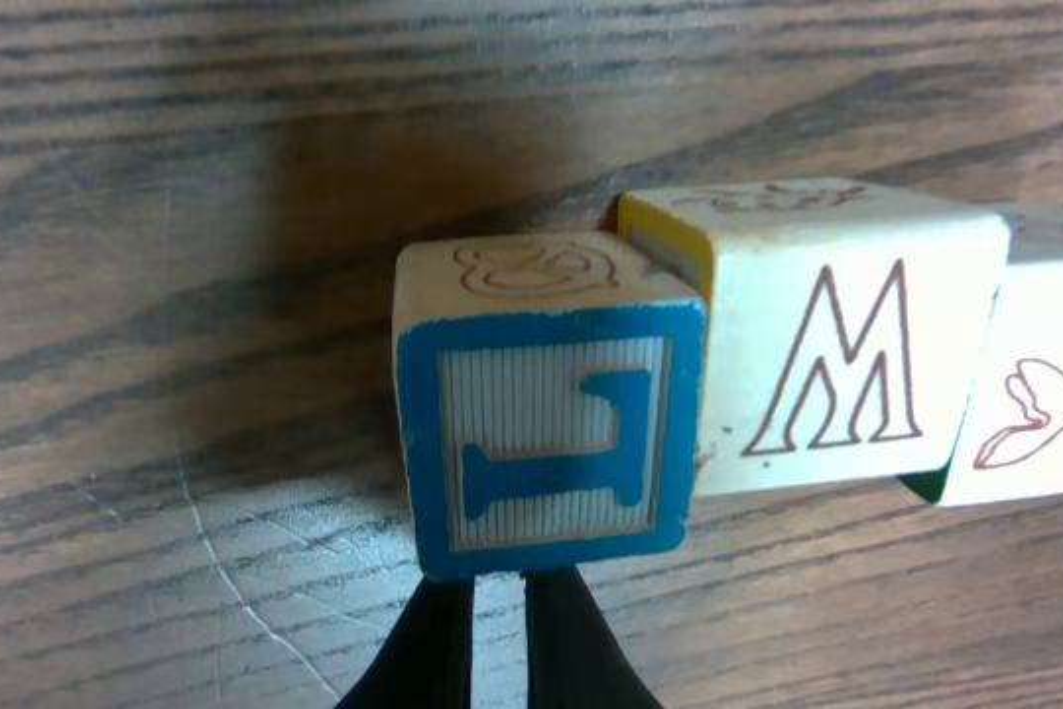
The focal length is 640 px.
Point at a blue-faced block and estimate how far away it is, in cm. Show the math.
Pixel: (546, 428)
Edge pixels: (399, 413), (698, 394)
Apparent span = √((698 - 399)² + (413 - 394)²) = 300 px
Real span ≈ 2.9 cm
Depth = focal length × real span / apparent span = 640 × 2.9 / 300 = 6.2 cm
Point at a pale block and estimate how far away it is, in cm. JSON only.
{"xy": [1060, 375], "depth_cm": 6.9}
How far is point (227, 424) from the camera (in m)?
0.091
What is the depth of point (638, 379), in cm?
6.2
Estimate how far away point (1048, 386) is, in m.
0.069
